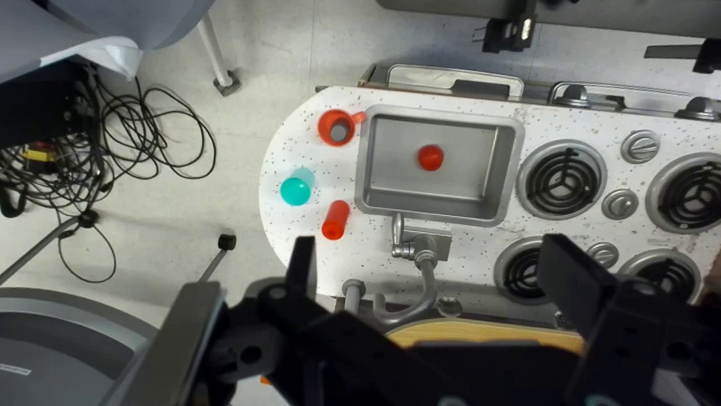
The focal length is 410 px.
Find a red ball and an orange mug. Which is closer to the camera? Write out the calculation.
Red ball: pixel (429, 153), depth ≈ 70.8 cm
Orange mug: pixel (336, 123), depth ≈ 60.6 cm
Compare the depths: 60.6 < 70.8
Answer: orange mug
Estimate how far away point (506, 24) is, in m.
0.468
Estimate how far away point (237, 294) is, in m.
1.495
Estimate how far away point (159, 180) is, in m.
1.344
